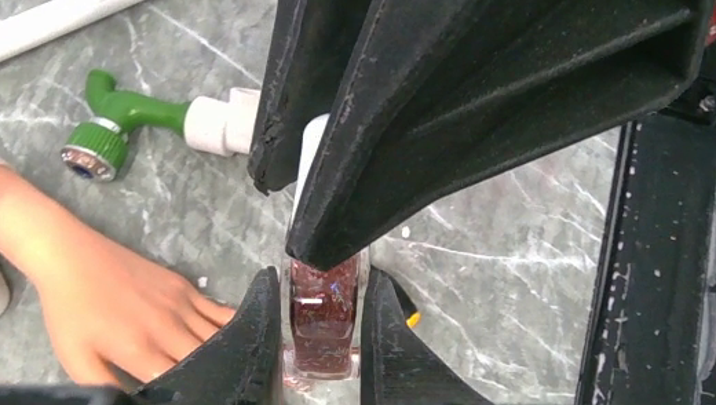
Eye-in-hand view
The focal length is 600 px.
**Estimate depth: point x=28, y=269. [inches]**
14.0 in from the camera.

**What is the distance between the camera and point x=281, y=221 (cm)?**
Maybe 41.8 cm.

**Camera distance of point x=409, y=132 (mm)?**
About 101 mm from the camera.

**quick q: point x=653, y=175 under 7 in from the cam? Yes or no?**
no

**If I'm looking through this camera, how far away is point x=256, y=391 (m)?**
Maybe 0.078 m.

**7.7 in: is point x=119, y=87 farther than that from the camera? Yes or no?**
yes

